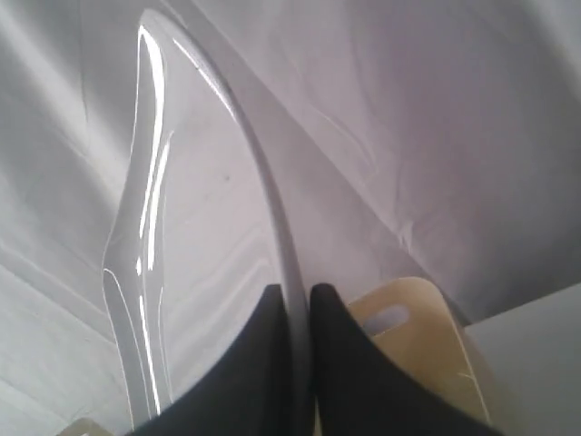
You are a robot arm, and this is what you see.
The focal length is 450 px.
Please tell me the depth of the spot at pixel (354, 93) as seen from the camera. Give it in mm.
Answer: 510 mm
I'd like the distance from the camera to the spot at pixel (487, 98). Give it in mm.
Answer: 505 mm
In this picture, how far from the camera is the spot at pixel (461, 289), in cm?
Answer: 63.3 cm
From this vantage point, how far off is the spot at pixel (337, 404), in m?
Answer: 0.069 m
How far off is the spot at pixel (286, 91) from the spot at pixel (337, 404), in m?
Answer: 0.470 m
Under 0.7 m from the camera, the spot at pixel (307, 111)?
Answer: Yep
